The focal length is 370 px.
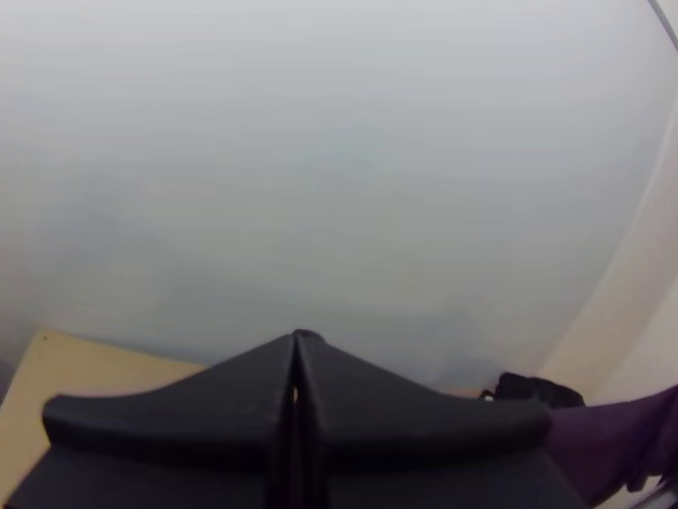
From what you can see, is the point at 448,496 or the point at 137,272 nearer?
the point at 448,496

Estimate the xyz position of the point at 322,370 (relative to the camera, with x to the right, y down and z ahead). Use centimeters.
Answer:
(-0.3, 2.2, 6.8)

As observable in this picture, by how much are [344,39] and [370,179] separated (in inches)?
9.13

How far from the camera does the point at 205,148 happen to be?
1.657ft

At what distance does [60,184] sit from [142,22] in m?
0.281

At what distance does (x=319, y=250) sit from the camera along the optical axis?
25.52 inches

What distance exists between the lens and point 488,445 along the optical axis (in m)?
0.043

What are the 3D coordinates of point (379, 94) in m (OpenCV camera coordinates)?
(0.069, -0.248, 0.541)

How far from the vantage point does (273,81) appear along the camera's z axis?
486 mm

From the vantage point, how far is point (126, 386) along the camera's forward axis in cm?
56.1

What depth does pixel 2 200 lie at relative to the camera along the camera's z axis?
42.3 centimetres

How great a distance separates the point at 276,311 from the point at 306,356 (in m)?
0.625

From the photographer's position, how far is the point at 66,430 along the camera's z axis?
0.034 meters

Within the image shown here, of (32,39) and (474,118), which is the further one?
(474,118)

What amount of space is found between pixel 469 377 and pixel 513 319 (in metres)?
0.212

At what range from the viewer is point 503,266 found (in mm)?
809

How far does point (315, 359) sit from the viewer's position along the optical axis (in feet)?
0.248

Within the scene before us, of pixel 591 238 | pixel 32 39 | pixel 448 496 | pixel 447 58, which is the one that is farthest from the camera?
pixel 591 238

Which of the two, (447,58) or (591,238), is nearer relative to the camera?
(447,58)

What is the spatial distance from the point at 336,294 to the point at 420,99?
38.6 cm

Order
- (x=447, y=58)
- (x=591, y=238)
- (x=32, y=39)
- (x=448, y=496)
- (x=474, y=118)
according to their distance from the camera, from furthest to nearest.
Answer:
1. (x=591, y=238)
2. (x=474, y=118)
3. (x=447, y=58)
4. (x=32, y=39)
5. (x=448, y=496)

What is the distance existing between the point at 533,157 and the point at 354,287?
462mm

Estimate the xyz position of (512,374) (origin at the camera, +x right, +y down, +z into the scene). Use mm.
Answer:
(458, 309, 860)
